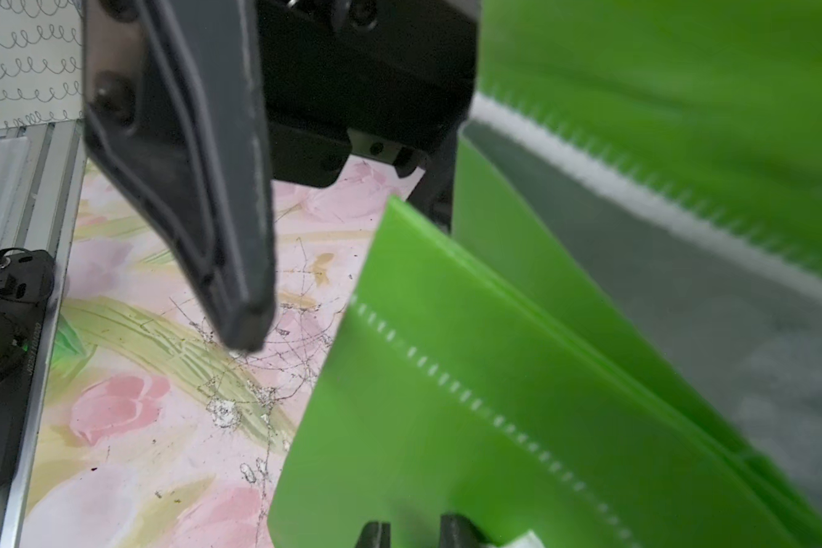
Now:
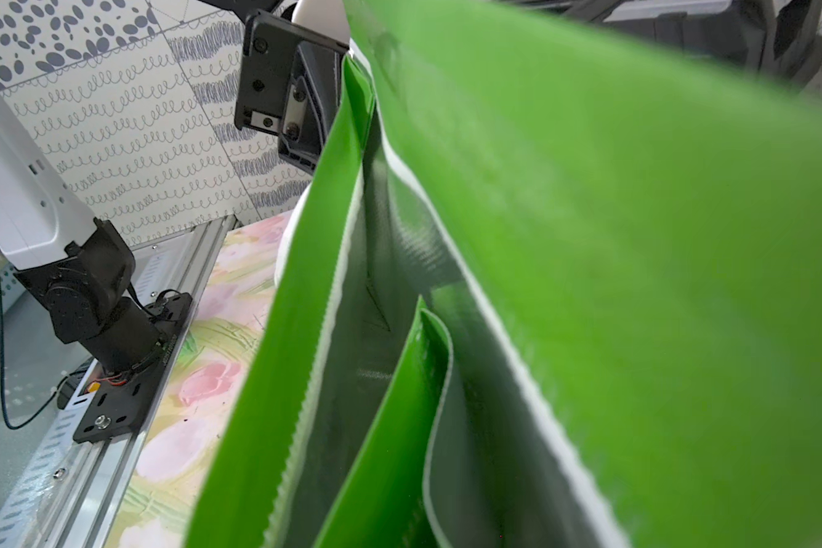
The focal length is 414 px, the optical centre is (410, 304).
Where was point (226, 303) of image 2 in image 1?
[117, 273]
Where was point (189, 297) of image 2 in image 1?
[49, 257]
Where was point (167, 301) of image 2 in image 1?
[9, 263]
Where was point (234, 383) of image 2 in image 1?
[165, 410]
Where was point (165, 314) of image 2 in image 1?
[13, 289]
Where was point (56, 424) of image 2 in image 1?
out of view
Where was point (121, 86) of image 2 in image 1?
out of view
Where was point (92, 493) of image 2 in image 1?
out of view
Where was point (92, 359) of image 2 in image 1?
out of view
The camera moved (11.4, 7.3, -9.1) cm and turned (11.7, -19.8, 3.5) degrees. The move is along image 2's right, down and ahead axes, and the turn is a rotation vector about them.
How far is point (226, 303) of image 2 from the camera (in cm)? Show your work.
In image 1: (117, 273)
Lens distortion: small
With the camera's turn undone = (117, 273) rotated by (-11.7, 19.8, -3.5) degrees = (295, 368)
Parallax in x = 295 - 226 = 69 px
Pixels from centre = 295 - 410 = -115 px
Depth = (focal length * move right - pixels from centre * move ahead) / parallax = (414 * 11.4 - (-115) * (-9.1)) / 69 = (4719.6 - 1046.5) / 69 = 3673.1 / 69 = 53.2 cm
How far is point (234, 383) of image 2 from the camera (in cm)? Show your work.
In image 1: (165, 410)
Lens distortion: small
With the camera's turn undone = (165, 410) rotated by (-11.7, 19.8, -3.5) degrees = (329, 497)
Parallax in y = 497 - 383 = 114 px
Pixels from centre = 497 - 304 = 193 px
Depth = (focal length * move down - pixels from centre * move ahead) / parallax = (414 * 7.3 - 193 * (-9.1)) / 114 = (3022.2 - (-1756.3)) / 114 = 4778.5 / 114 = 41.9 cm
